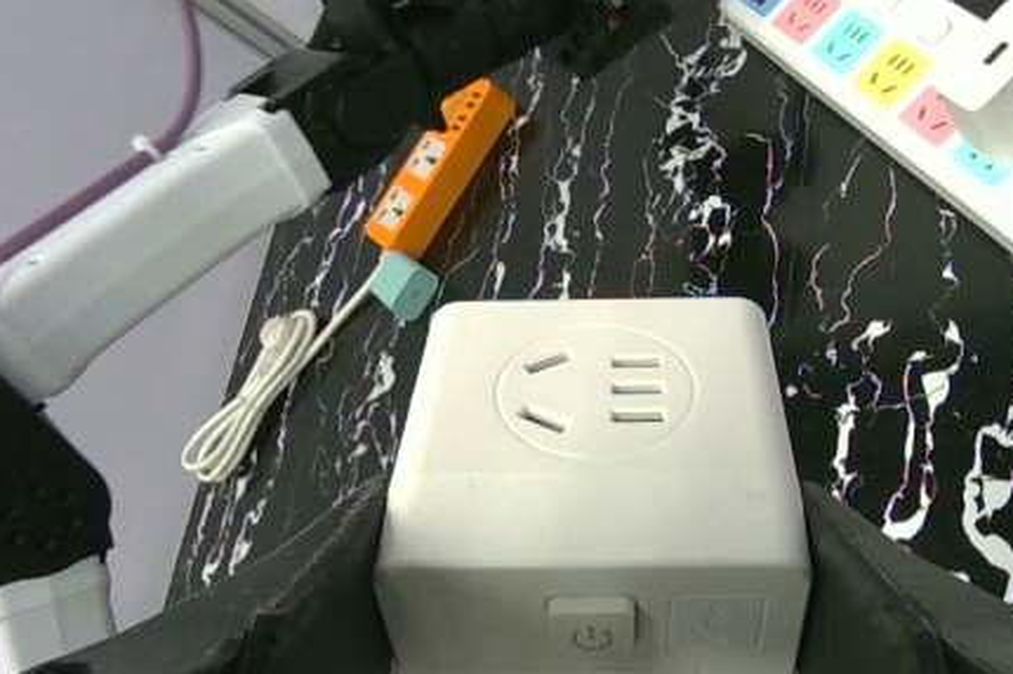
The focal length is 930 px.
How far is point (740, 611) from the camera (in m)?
0.124
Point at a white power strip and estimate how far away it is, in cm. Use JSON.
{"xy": [870, 38], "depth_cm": 52.1}
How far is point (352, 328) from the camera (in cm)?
78.9
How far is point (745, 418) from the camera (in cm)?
13.7
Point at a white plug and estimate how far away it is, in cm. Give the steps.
Position in the image: (592, 564)
Edges: (382, 538), (804, 538)
Span in pixels = 804 − 382 = 422 px
Real span ≈ 5.6 cm
Depth = focal length × real span / span in pixels = 930 × 5.6 / 422 = 12.3 cm
